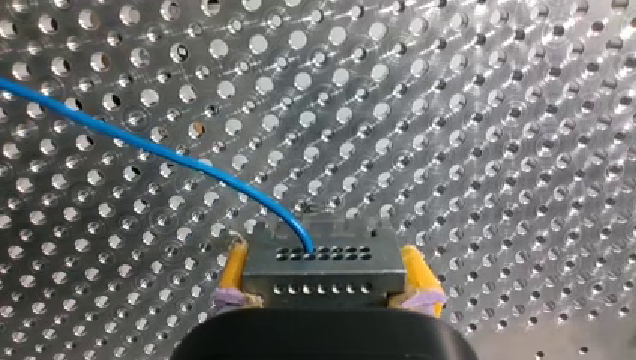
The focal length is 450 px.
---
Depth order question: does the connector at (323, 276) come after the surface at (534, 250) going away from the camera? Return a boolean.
false
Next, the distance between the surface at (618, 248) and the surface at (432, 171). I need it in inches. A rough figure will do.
5 inches
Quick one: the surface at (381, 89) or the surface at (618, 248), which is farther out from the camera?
the surface at (618, 248)
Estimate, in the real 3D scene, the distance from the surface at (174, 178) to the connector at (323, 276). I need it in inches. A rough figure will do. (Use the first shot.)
6 inches
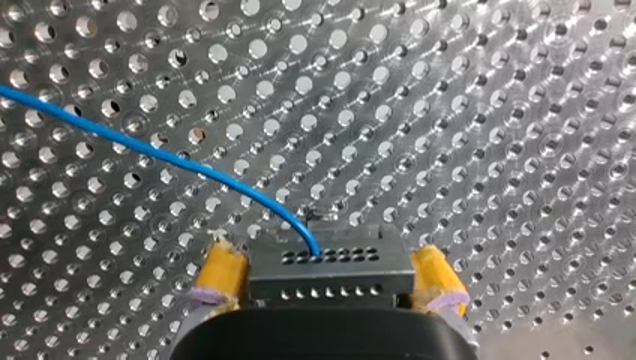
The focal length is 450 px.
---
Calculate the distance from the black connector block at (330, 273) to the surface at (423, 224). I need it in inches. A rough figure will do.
6 inches
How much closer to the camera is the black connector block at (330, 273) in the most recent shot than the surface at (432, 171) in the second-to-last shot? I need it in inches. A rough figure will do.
5 inches
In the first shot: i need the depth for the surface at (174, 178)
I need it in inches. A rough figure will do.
10 inches
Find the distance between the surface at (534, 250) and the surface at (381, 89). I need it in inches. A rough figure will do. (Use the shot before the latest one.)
5 inches
